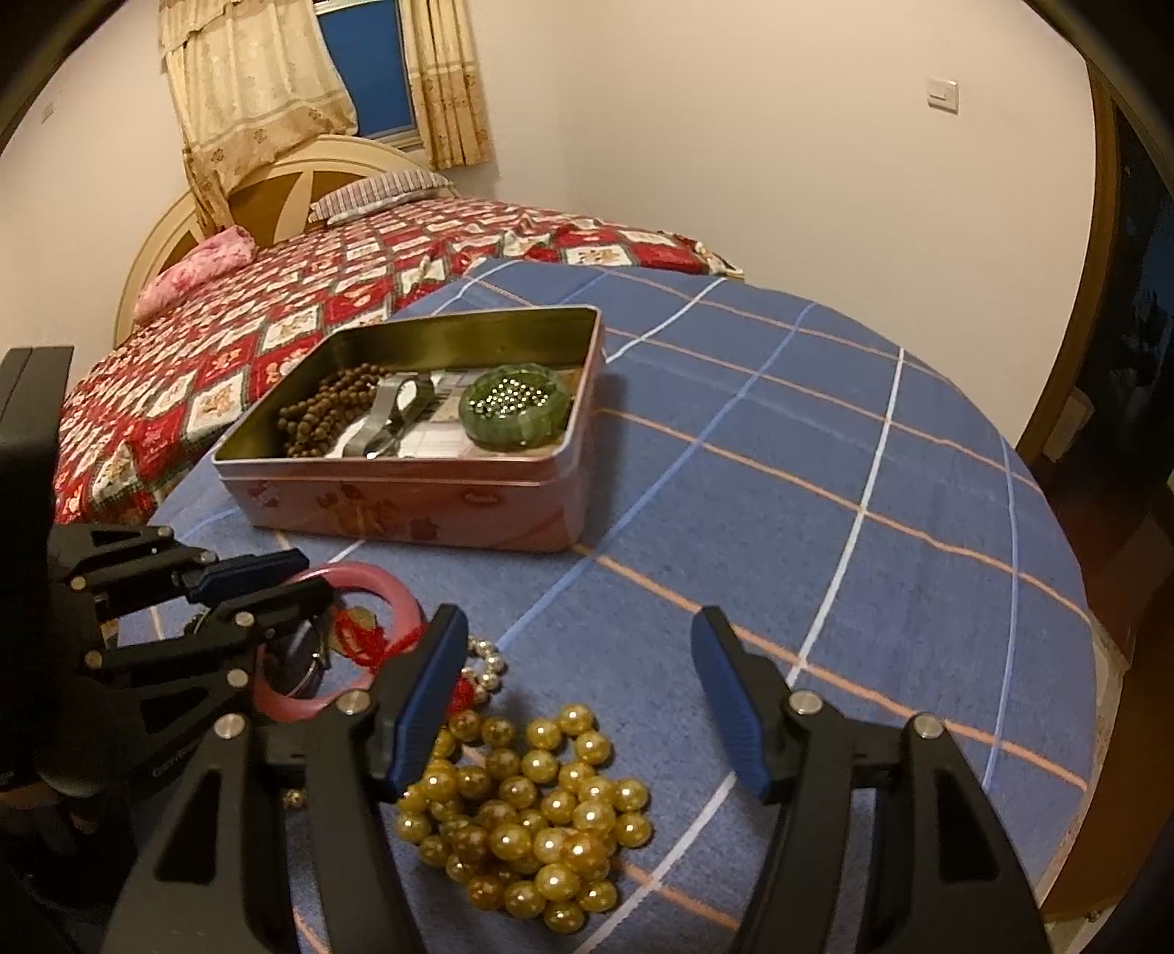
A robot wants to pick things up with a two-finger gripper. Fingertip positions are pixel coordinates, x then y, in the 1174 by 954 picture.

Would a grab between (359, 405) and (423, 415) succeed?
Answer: Yes

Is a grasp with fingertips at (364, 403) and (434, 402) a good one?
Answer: Yes

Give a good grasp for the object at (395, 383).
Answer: [[367, 407], [412, 412]]

